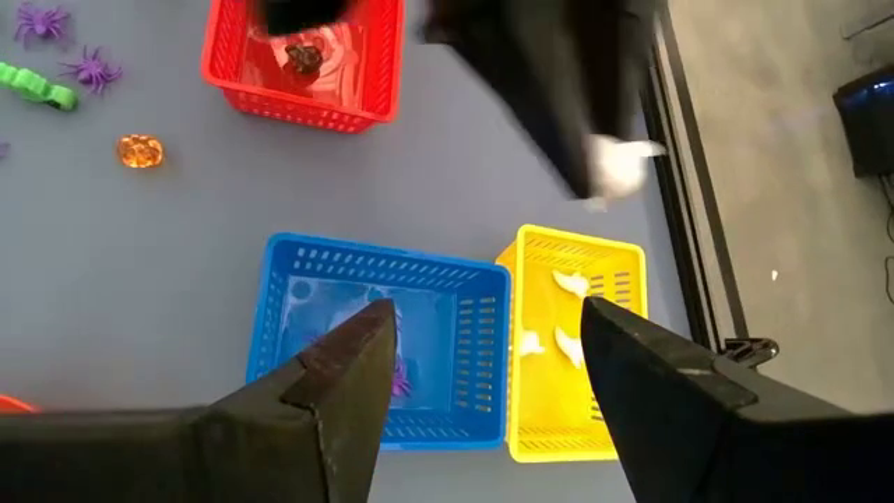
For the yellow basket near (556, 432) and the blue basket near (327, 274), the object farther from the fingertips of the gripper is the yellow basket.
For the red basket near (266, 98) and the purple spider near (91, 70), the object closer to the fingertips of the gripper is the red basket.
